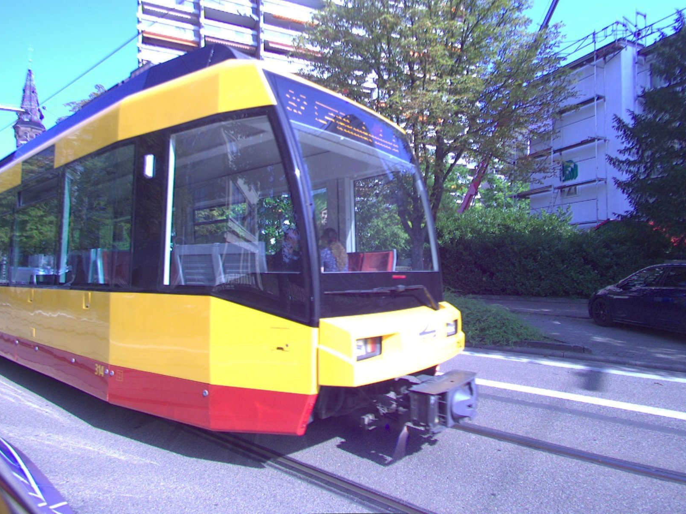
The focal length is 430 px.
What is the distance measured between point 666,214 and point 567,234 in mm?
5429

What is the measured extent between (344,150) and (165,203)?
6349mm

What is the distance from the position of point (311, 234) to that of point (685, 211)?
1228cm

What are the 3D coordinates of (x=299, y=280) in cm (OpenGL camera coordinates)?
(-29, -15, -285)

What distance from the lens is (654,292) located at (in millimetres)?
7938

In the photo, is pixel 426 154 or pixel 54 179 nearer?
pixel 426 154

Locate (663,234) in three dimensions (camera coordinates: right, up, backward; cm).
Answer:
(911, 61, -1176)

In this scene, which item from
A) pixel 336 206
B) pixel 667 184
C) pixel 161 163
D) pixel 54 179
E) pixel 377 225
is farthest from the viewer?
pixel 667 184

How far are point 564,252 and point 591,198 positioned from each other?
10204 mm

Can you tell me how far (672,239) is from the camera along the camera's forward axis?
511 inches

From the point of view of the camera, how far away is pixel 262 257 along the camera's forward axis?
115 inches

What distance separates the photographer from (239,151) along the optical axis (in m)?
2.84

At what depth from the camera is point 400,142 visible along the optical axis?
230 cm

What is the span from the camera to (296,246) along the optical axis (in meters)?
2.80

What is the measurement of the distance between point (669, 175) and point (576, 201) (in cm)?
1006

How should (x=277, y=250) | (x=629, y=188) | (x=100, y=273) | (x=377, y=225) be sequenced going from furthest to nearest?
(x=629, y=188)
(x=377, y=225)
(x=100, y=273)
(x=277, y=250)

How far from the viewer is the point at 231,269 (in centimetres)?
280

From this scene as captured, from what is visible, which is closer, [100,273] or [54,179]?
[100,273]

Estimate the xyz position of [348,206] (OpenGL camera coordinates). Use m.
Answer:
(0.03, 0.28, -2.42)

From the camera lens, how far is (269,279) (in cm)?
292

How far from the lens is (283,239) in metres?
2.82

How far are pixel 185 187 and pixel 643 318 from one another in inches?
349

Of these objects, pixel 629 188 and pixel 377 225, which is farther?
pixel 629 188
